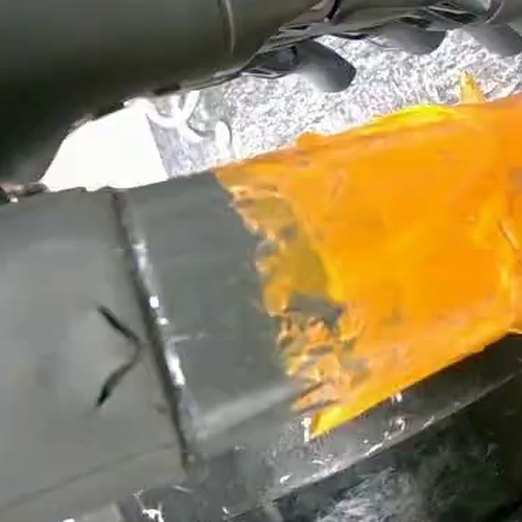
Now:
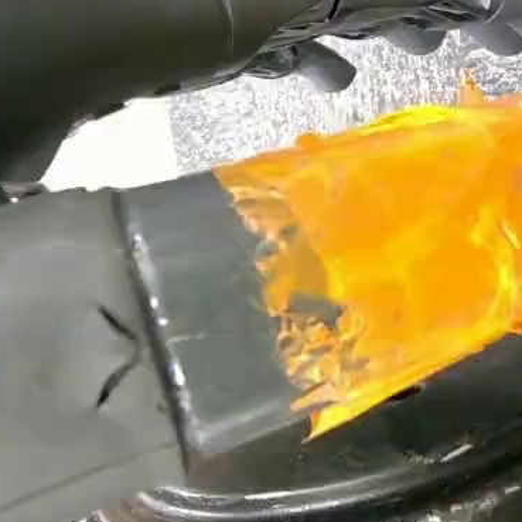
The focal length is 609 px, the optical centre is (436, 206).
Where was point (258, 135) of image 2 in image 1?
hidden
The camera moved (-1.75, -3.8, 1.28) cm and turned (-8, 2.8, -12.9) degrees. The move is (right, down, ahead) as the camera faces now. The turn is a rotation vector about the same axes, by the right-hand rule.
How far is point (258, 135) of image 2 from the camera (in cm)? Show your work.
Same point in image 1: hidden, so can't triangulate
Estimated depth: about 94.4 cm
